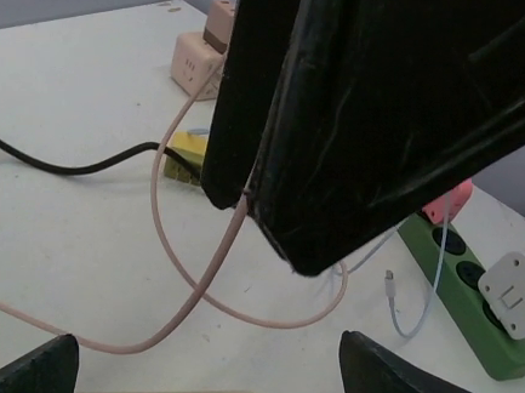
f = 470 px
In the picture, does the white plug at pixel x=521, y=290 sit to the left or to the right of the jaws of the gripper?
Right
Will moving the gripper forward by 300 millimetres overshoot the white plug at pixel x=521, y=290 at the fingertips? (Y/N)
Y
